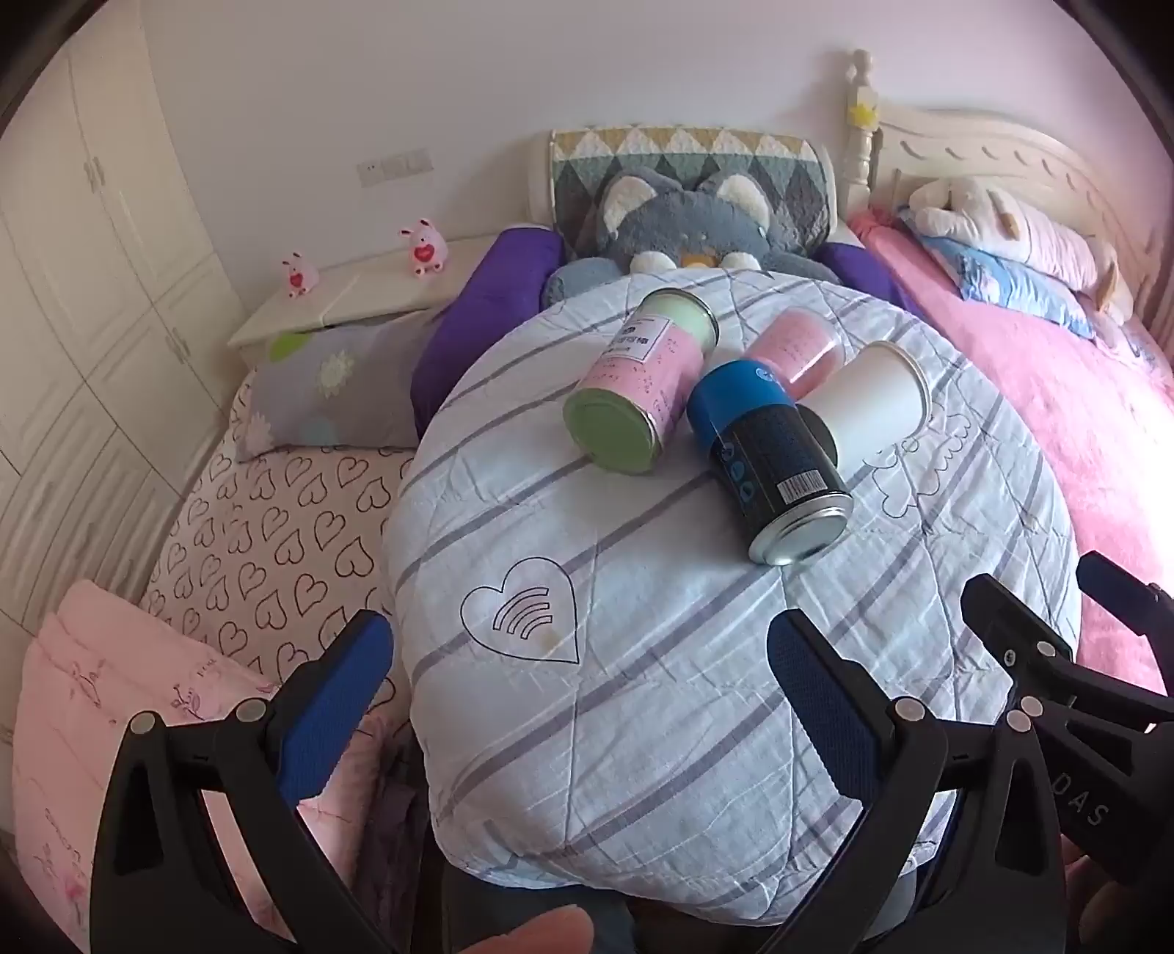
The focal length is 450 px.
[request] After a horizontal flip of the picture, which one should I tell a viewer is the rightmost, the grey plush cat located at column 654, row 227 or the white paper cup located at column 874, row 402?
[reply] the grey plush cat
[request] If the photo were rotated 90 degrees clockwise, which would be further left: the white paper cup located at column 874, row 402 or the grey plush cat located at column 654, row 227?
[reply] the white paper cup
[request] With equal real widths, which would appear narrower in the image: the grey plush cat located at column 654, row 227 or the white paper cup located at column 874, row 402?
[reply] the grey plush cat
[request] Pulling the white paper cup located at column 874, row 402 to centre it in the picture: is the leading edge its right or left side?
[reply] left
